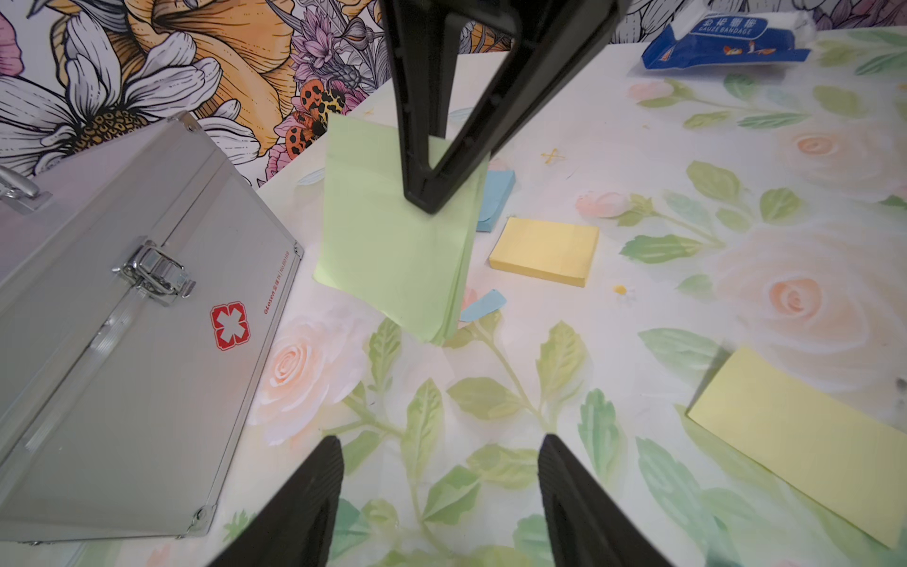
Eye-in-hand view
[request] Does aligning the hand with the yellow page at pixel (748, 394) involve moving right?
[reply] Yep.
[request] Does aligning the hand with the small blue scrap at pixel (492, 205) involve moving right?
[reply] Yep.
[request] How far should the end effector advance along its axis to be level with the small blue scrap at pixel (492, 205) (inches)? Round it. Digits only.
[reply] 10
